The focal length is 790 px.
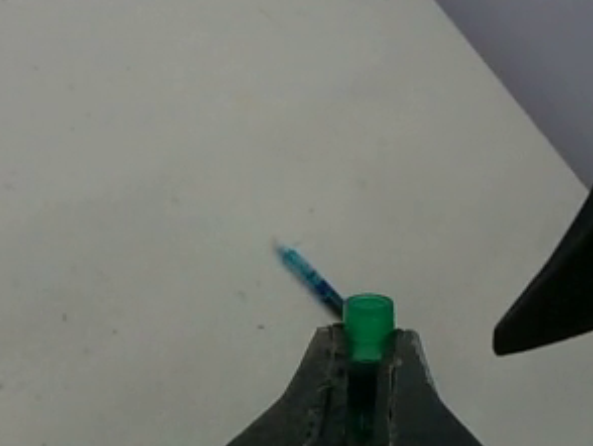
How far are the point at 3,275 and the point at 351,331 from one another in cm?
28.0

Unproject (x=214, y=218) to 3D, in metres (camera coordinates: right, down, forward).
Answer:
(-0.045, -0.003, 0.469)

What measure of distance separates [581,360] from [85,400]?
40.8 centimetres

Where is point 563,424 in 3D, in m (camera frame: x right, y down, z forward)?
(0.196, 0.149, 0.558)

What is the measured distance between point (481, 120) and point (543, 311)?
1.445ft

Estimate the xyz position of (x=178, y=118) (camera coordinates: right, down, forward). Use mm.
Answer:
(-70, -64, 495)

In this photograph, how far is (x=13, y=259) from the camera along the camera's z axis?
0.385 meters

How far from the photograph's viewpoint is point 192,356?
0.410m

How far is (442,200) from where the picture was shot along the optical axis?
0.618 metres

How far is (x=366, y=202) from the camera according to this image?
1.829 ft

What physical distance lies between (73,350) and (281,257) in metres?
0.144

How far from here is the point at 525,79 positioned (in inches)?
32.55

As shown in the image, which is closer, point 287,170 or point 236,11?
point 287,170

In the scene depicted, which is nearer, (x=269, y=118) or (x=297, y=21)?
(x=269, y=118)

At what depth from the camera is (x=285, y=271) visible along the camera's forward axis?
0.477m

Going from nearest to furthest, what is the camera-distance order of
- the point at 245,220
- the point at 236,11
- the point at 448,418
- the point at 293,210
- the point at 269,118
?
1. the point at 448,418
2. the point at 245,220
3. the point at 293,210
4. the point at 269,118
5. the point at 236,11

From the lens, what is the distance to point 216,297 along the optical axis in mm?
439

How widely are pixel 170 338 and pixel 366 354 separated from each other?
29.8cm

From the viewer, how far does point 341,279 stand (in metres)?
0.502

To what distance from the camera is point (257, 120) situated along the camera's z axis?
0.538m

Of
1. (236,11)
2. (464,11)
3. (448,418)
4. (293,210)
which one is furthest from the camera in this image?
(464,11)

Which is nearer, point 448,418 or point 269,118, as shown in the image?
point 448,418

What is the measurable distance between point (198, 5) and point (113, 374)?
0.949 ft
